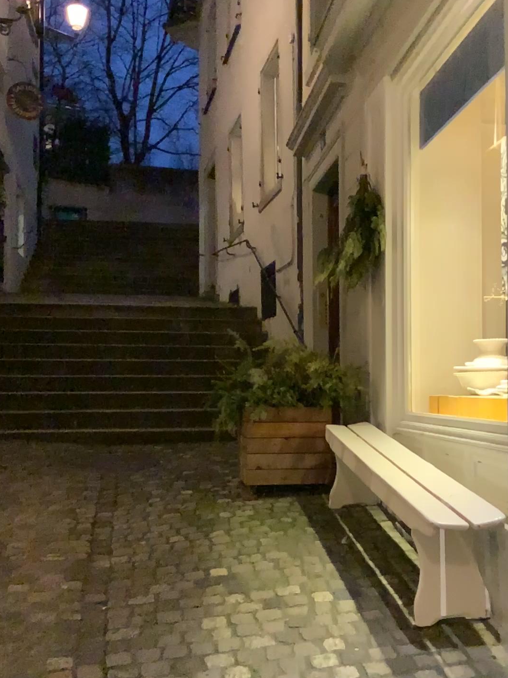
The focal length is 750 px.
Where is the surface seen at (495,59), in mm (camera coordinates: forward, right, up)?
(3349, 1065, 1228)

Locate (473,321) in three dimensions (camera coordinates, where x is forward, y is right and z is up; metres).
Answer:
(4.31, 1.27, 0.10)

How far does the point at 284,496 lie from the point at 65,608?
175cm

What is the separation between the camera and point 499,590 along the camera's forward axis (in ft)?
8.49

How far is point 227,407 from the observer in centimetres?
470

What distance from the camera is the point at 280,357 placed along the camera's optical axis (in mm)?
4685

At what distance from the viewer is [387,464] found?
3408 millimetres

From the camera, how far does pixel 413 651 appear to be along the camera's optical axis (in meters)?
2.47

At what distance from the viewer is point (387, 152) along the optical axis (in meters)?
4.30

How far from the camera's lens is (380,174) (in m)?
4.36

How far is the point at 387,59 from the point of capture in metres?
4.23

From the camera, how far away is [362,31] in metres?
4.48

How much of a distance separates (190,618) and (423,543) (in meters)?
0.93

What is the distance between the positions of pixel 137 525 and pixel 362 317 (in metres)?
1.81

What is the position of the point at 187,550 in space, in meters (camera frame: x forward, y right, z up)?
(3.61, -0.32, -1.02)

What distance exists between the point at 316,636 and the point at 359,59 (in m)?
3.41

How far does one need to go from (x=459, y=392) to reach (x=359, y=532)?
104 centimetres
